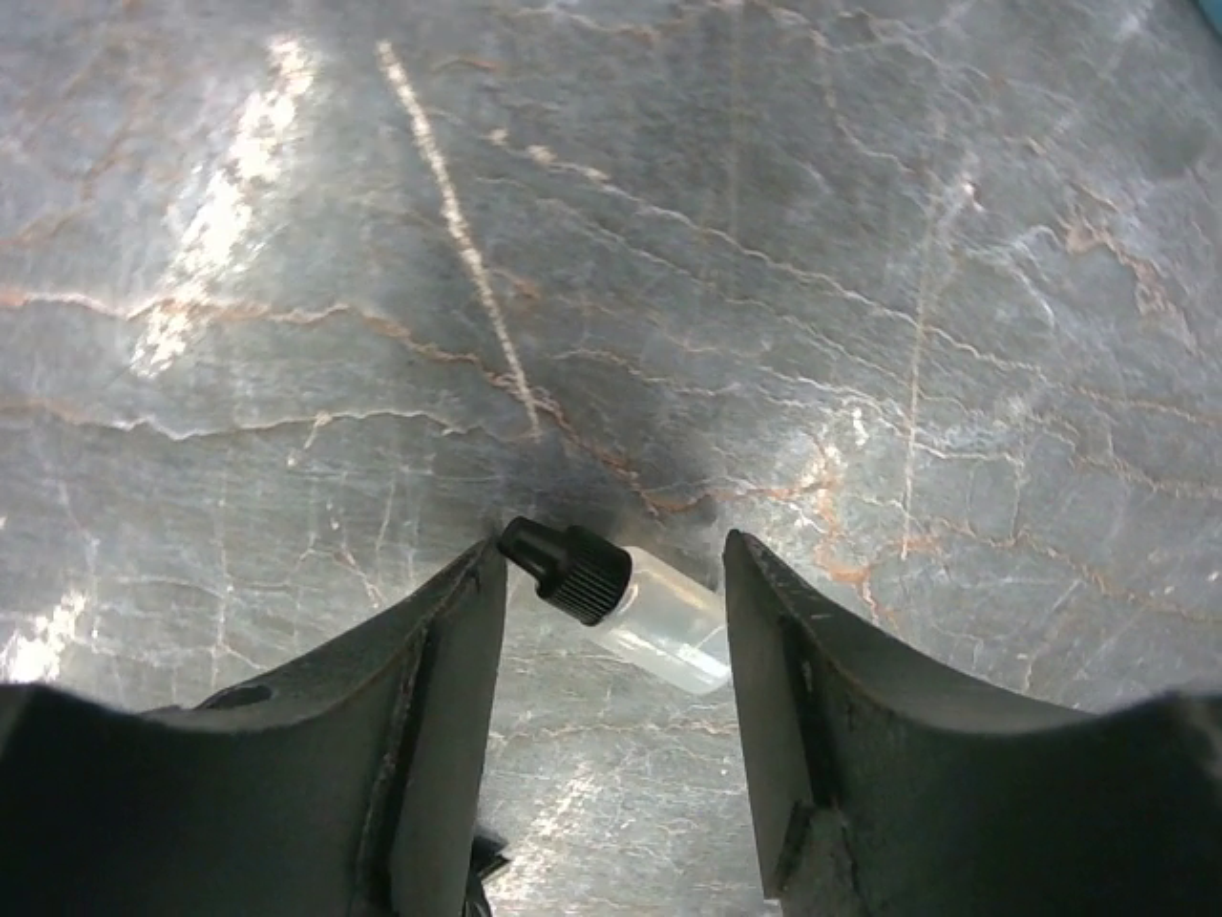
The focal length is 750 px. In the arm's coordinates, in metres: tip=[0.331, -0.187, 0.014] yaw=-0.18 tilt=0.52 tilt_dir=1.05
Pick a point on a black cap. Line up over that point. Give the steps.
Black cap: pixel (585, 574)
Where the gripper would land: (613, 554)
Offset right in the picture ≈ -0.007 m
Offset up in the picture ≈ 0.002 m
Picture right, in the arm's axes = (cos(yaw), sin(yaw)) = (cos(-0.18), sin(-0.18)) = (0.984, -0.179)
Picture up, in the arm's axes = (-sin(yaw), cos(yaw)) = (0.179, 0.984)
Move = offset right * picture right + offset up * picture up = -0.007 * (0.984, -0.179) + 0.002 * (0.179, 0.984) = (-0.007, 0.003) m
Target = tip + move = (0.331, -0.187) + (-0.007, 0.003) = (0.324, -0.184) m
Length of the move = sqrt((-0.007)^2 + 0.003^2) = 0.008 m
Lined up already (within 0.02 m)? 0.008 < 0.02, so yes
